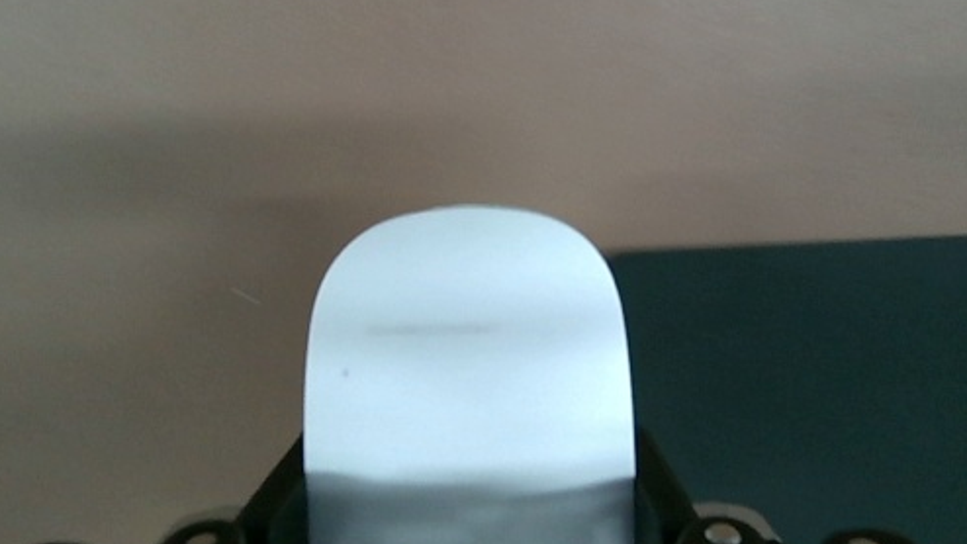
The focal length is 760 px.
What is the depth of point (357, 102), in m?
0.243
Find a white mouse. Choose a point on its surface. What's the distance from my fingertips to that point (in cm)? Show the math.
Where the fingertips would meet: pixel (479, 457), depth ≈ 16.4 cm
White mouse: pixel (466, 400), depth ≈ 12.9 cm
Forward = object depth - fingertip depth = 12.9 - 16.4 = -3.5 cm
Right of the fingertips ≈ 0.0 cm
Down from the fingertips ≈ -2.3 cm
Total distance = sqrt(forward^2 + right^2 + down^2) = sqrt((-3.5)^2 + 0.0^2 + (-2.3)^2) = 4.2 cm
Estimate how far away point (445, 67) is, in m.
0.243
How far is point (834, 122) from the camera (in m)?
0.254
